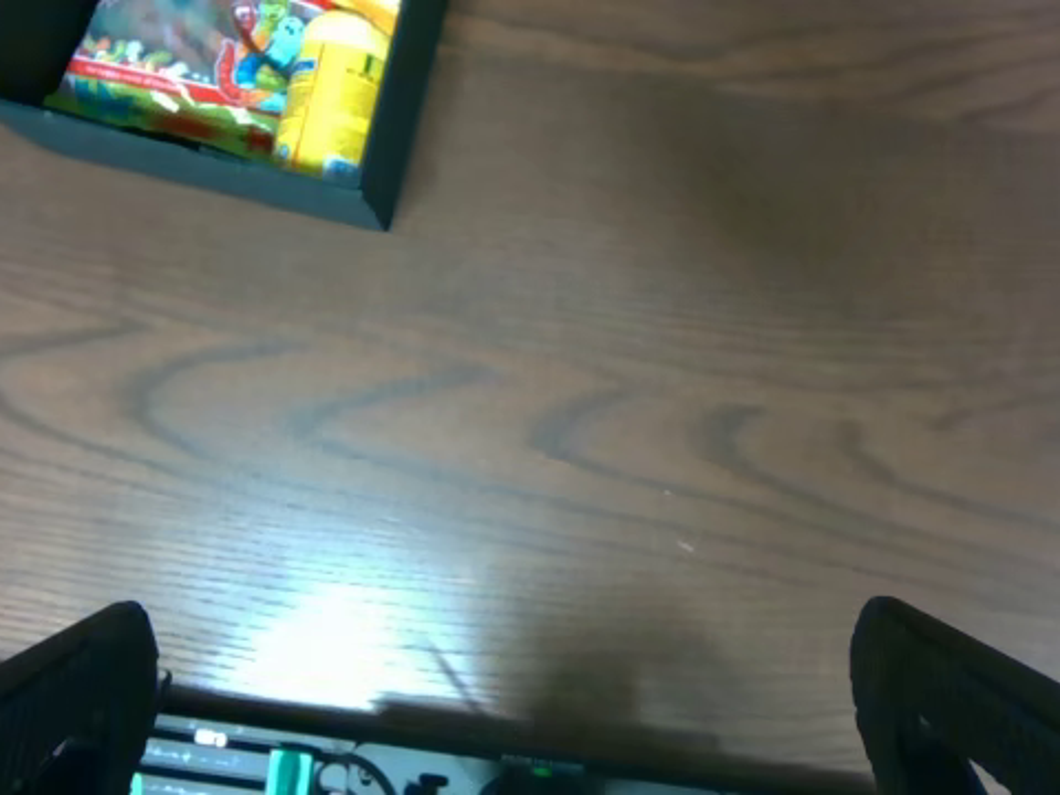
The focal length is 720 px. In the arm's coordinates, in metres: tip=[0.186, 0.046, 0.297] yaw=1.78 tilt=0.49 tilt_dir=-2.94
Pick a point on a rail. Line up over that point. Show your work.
Rail: at (235, 740)
Spot straight below the gripper: (494, 489)
Gap right in the image ≈ -0.140 m
Gap up in the image ≈ -0.136 m
Image right, in the arm's axes = (cos(yaw), sin(yaw)) = (cos(1.78), sin(1.78)) = (-0.208, 0.978)
Image up, in the arm's axes = (-sin(yaw), cos(yaw)) = (-0.978, -0.208)
Move = gap right × image right + gap up × image up = -0.140 × (-0.208, 0.978) + (-0.136) × (-0.978, -0.208) = (0.162, -0.109) m
Goal = tip + move = (0.186, 0.046) + (0.162, -0.109) = (0.348, -0.063) m
Distance to move = √(0.162² + (-0.109)²) = 0.195 m
Lined up already (within 0.02 m)? 0.195 ≥ 0.02, so no
